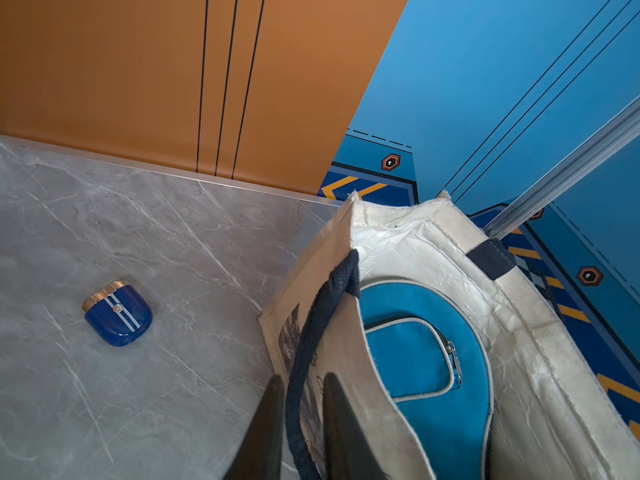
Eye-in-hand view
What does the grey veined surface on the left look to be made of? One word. Marble
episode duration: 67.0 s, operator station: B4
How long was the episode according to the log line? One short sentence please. The episode lasted 67.0 s.
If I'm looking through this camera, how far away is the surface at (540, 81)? It's 536 mm away.
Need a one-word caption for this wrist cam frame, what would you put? Tote
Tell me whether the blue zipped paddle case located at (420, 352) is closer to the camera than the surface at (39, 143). Yes.
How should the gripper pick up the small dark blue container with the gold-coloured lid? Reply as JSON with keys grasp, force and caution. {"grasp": "close the fingers across the sides of the blue body", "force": "gentle but firm", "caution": "it is lying on its side and could roll, and the lid may come loose"}
